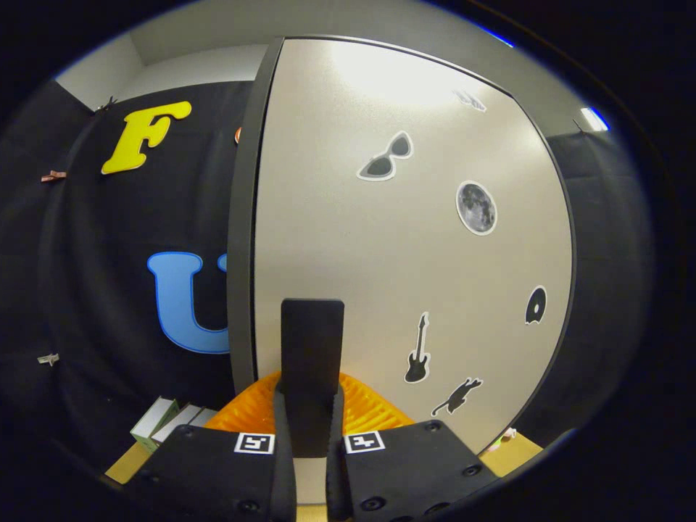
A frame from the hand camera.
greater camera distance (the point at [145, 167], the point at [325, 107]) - the point at [145, 167]
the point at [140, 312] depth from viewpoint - 45 centimeters
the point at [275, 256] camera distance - 13 centimeters
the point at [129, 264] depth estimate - 44 centimeters
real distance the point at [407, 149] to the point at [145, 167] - 70 centimeters
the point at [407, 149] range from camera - 15 centimeters
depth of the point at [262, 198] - 13 centimeters
